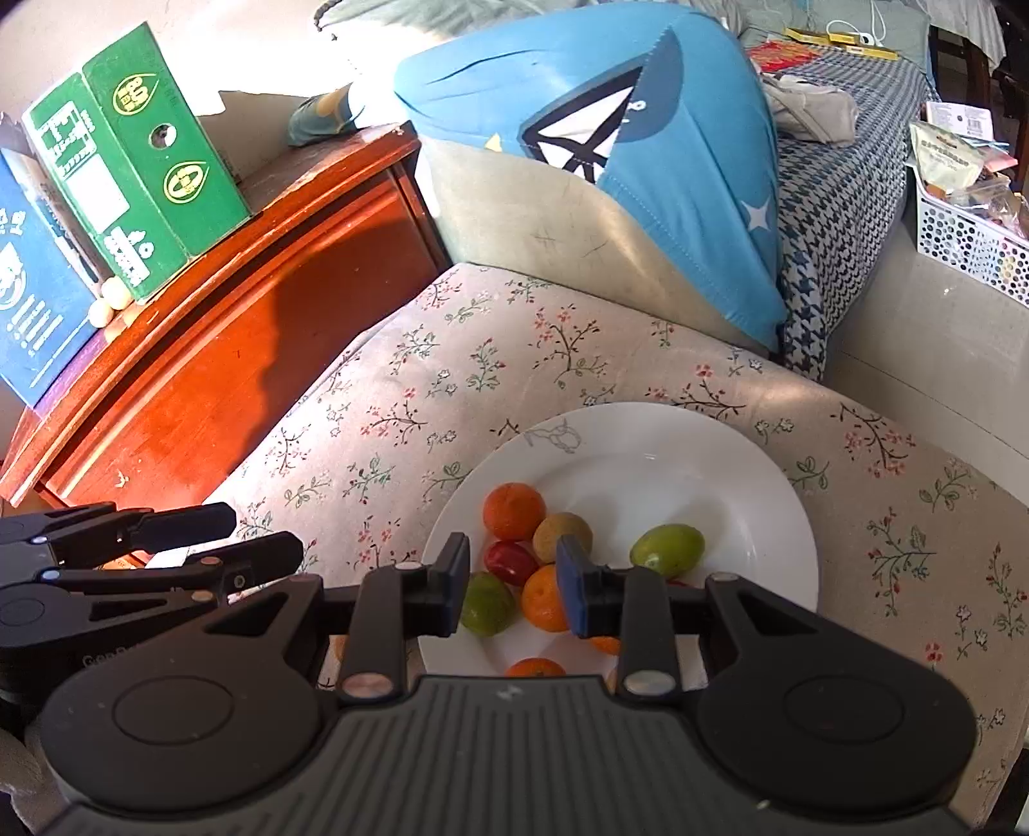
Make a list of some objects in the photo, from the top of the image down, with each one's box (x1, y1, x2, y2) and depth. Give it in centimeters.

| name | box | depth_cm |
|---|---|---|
| blue cloth | [394, 3, 787, 350] | 19.7 |
| houndstooth fabric | [778, 50, 936, 381] | 36.4 |
| wooden cabinet | [0, 125, 447, 509] | 37.9 |
| beige cloth | [211, 264, 1029, 822] | 31.4 |
| white plate | [419, 403, 819, 687] | 25.6 |
| orange fruit | [482, 482, 546, 541] | 24.0 |
| brown round fruit | [533, 512, 593, 563] | 22.6 |
| green fruit | [630, 523, 705, 579] | 19.9 |
| red fruit | [484, 541, 539, 588] | 23.0 |
| orange fruit | [521, 564, 569, 633] | 20.6 |
| green fruit | [460, 572, 518, 637] | 21.3 |
| orange fruit | [505, 657, 566, 678] | 18.7 |

